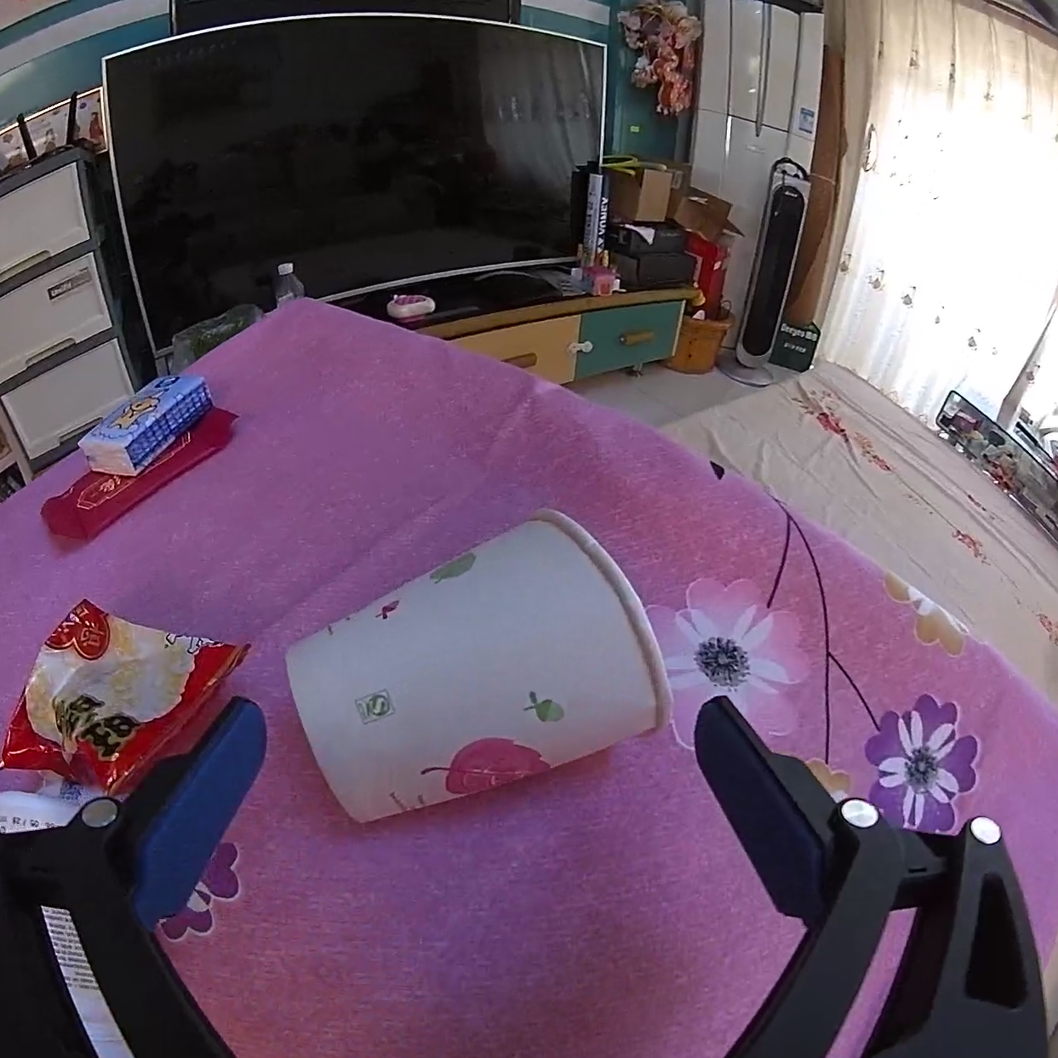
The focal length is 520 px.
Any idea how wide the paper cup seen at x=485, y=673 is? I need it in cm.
5.9 cm
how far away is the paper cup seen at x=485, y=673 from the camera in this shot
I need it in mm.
120 mm
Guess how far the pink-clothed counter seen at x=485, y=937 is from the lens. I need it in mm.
119 mm
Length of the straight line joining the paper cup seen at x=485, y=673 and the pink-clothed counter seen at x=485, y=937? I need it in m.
0.080 m
